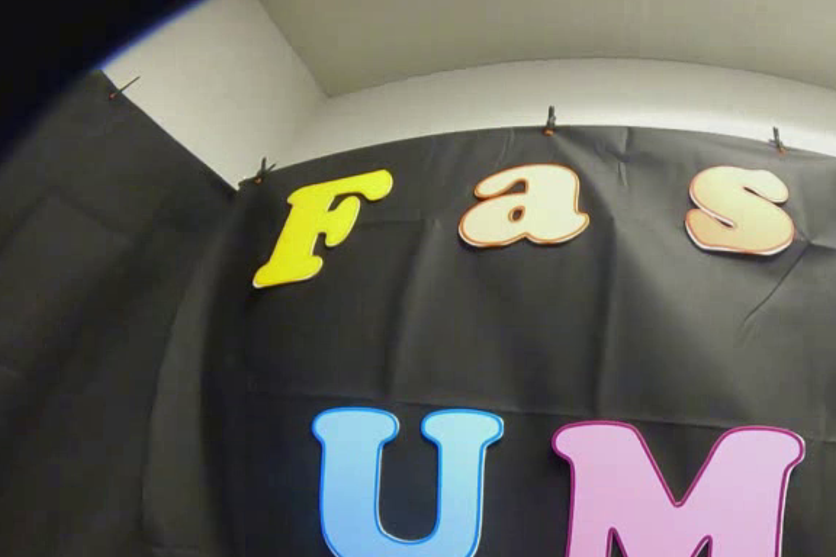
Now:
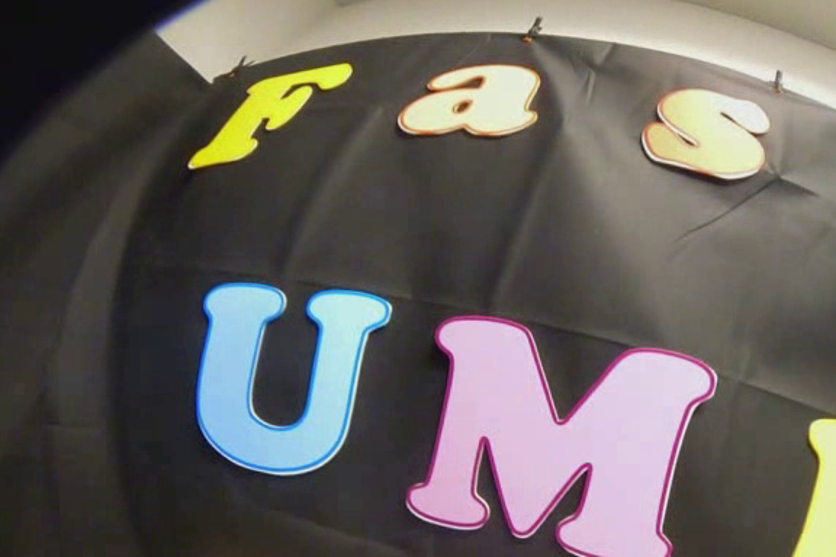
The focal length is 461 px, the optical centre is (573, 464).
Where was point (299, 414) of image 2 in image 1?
[430, 527]
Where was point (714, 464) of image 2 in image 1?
[815, 516]
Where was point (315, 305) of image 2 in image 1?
[429, 425]
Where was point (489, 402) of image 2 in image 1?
[612, 497]
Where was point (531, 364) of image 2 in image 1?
[644, 458]
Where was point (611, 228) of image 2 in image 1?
[683, 322]
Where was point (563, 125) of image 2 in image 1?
[615, 224]
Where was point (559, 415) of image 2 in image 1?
[675, 499]
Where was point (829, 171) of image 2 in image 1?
out of view
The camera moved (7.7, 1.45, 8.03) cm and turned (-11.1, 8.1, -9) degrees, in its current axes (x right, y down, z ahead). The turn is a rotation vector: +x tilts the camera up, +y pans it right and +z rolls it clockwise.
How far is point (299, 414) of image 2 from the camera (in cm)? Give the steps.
In image 1: (430, 527)
Lens distortion: too large to triangulate
Estimated depth ≈ 60.4 cm
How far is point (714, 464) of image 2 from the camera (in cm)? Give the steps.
In image 1: (815, 516)
Lens distortion: too large to triangulate
Estimated depth ≈ 61.5 cm
